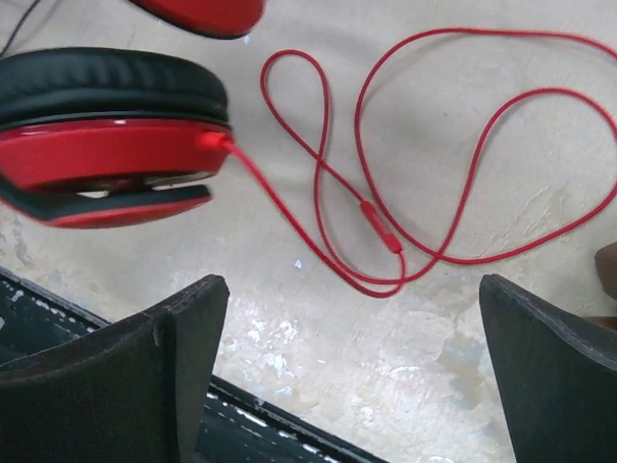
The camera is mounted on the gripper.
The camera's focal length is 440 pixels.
Can you tell me whether pixel (501, 185) or pixel (191, 67) is closer to the camera? Reply in plain English.
Comparing pixel (501, 185) with pixel (191, 67), the nearer to the camera is pixel (191, 67).
Can you tell me whether pixel (299, 285) or pixel (157, 401) is closer to the camera? Reply in plain English.
Comparing pixel (299, 285) with pixel (157, 401), the nearer to the camera is pixel (157, 401).
Can you tell me whether pixel (173, 369) or pixel (389, 42) is closer to the camera? Reply in plain English.
Comparing pixel (173, 369) with pixel (389, 42), the nearer to the camera is pixel (173, 369).
